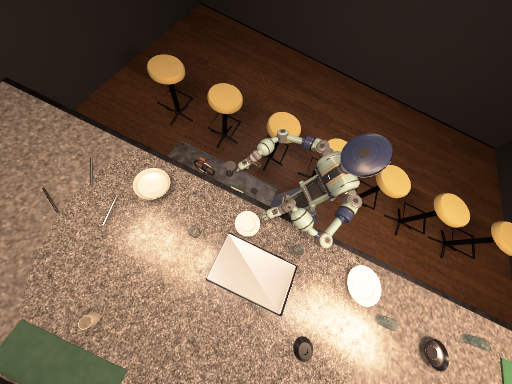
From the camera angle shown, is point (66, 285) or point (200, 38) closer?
point (66, 285)

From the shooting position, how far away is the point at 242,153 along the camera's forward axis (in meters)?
2.743

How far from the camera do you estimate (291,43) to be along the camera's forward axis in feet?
12.371

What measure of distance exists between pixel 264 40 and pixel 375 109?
2.617 meters

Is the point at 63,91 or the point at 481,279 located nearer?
the point at 63,91

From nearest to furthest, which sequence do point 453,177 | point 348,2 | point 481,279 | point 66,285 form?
point 66,285
point 481,279
point 348,2
point 453,177

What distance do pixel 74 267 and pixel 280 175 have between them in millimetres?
2282

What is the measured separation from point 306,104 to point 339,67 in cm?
133.6

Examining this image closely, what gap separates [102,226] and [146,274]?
0.412 metres

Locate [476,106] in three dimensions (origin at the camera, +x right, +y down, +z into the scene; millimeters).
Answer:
(4062, -1575, 3400)

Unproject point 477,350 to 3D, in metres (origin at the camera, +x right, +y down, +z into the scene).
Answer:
(1.540, 1.102, 1.283)

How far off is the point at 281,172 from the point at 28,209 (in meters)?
2.427

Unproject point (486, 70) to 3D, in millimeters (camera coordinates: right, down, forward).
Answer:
(3704, -1952, 2965)

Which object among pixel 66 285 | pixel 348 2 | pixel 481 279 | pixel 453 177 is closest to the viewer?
pixel 66 285

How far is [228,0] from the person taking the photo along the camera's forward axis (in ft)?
11.801

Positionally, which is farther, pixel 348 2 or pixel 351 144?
pixel 348 2

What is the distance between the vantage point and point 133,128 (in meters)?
2.577

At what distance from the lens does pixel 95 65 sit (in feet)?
8.302

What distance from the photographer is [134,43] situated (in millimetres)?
2899

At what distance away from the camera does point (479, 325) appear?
53.08 inches

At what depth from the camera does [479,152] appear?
370.6 cm

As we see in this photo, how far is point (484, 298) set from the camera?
8.563 feet

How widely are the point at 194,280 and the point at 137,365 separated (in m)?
0.462
